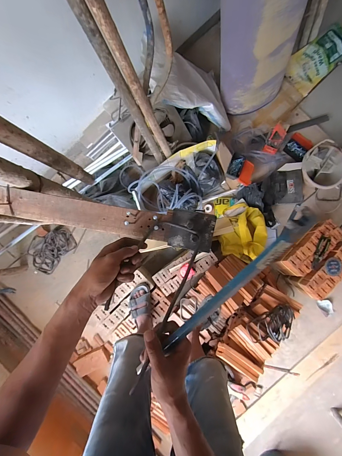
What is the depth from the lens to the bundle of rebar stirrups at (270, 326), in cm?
108.5
